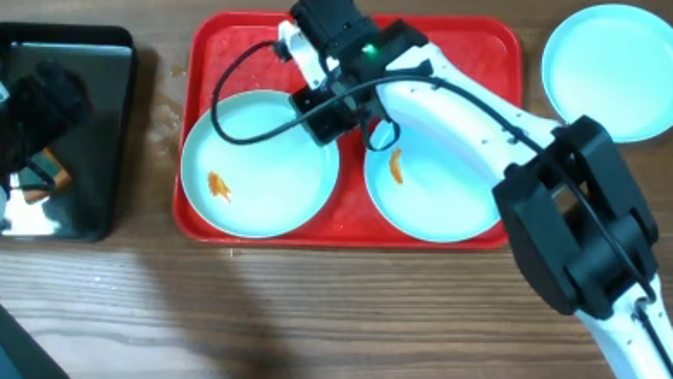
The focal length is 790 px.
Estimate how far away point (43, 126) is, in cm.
76.8
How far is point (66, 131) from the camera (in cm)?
77.1
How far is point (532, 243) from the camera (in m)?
0.549
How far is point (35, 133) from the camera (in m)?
0.755
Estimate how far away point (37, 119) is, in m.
0.765
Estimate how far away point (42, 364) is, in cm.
46.6
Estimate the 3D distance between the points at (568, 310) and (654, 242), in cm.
8.3
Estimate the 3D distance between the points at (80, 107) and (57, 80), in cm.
3.4
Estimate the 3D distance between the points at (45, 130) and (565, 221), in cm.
51.9
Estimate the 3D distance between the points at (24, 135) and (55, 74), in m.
0.078
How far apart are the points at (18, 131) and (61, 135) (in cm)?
5.4
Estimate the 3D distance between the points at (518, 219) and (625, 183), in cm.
8.7
